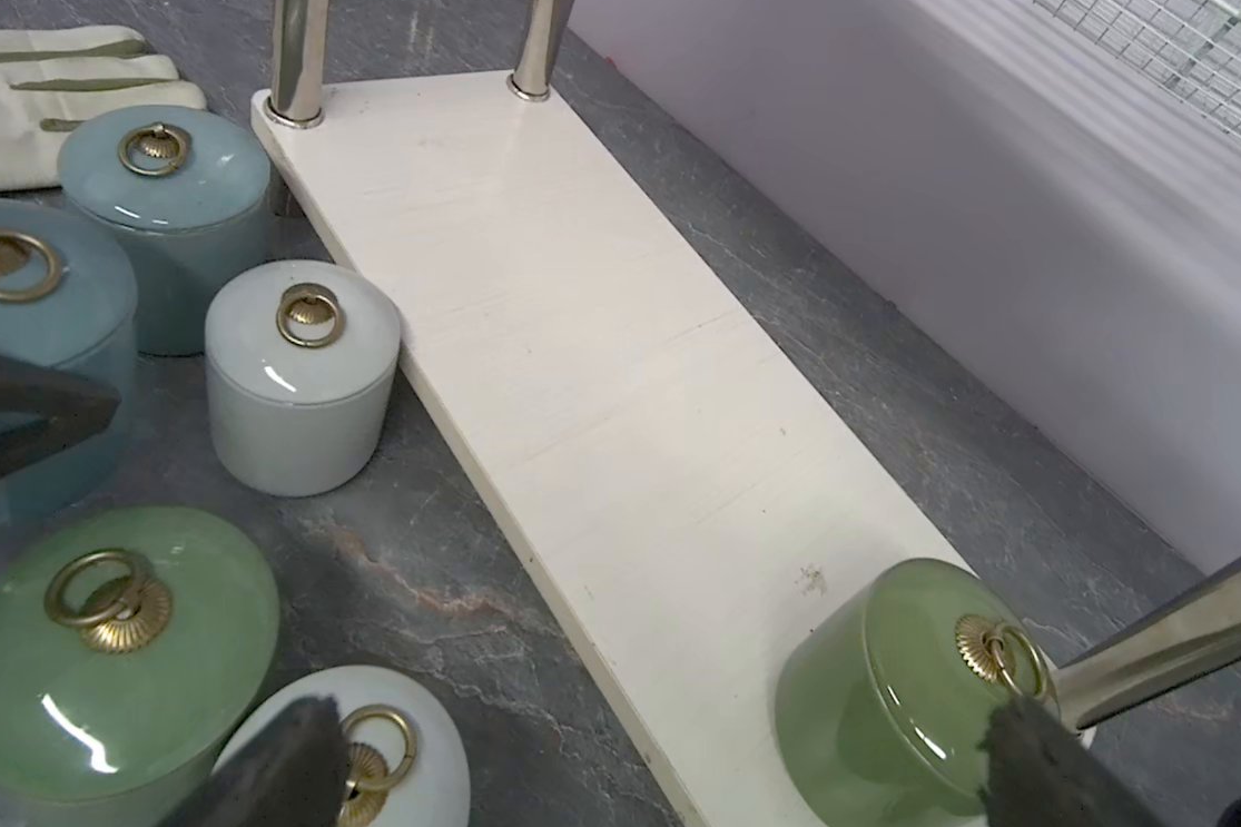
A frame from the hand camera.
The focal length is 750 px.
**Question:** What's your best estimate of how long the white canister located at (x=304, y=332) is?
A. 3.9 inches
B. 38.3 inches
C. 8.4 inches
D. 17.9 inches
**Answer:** A. 3.9 inches

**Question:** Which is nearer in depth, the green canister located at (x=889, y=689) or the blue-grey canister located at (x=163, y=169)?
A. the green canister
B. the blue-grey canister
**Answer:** A. the green canister

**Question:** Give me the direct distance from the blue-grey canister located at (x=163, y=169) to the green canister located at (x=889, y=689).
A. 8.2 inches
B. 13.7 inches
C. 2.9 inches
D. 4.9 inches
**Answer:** B. 13.7 inches

